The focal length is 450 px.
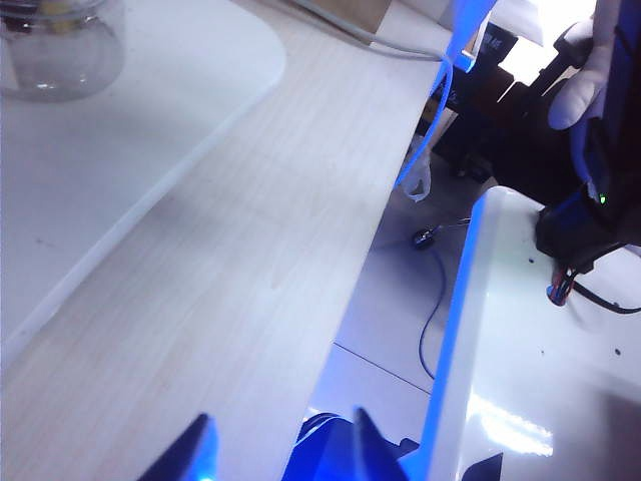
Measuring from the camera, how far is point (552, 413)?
1.164ft

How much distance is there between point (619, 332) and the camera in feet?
1.385

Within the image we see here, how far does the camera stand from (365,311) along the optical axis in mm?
1222

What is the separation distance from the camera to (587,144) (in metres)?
0.343

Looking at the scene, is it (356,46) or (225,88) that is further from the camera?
(356,46)

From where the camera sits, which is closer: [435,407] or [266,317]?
[266,317]

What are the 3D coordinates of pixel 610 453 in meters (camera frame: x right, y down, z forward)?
(0.220, 0.165, 0.355)

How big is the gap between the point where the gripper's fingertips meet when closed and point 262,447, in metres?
0.201

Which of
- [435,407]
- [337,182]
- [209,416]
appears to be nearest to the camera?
[209,416]

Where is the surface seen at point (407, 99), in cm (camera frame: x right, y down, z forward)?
(8.4, -15.2, 48.8)

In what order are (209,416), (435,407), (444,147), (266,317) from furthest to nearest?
1. (444,147)
2. (435,407)
3. (266,317)
4. (209,416)

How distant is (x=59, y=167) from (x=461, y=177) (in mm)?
1509

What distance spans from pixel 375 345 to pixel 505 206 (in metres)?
0.794

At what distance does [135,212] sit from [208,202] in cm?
8.7

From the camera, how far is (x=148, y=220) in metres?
0.320

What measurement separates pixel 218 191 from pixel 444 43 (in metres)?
0.372

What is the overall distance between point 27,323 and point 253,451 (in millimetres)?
142

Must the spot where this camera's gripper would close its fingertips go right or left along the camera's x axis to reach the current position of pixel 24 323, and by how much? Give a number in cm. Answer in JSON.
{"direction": "left", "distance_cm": 13.2}

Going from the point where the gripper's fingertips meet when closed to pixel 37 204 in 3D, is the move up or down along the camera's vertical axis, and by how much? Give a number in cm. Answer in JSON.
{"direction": "up", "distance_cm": 5.7}

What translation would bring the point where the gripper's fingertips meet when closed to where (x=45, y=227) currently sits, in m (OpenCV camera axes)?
(-0.137, -0.045, 0.141)

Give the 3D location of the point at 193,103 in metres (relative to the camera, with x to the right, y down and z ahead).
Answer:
(-0.092, -0.094, 0.310)

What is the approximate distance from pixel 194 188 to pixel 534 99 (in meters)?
1.061

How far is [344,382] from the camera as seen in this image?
1108 mm

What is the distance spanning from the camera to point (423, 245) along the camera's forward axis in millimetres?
1366

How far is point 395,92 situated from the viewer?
487 mm

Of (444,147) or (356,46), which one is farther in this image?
(444,147)

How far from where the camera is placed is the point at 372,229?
0.385 metres
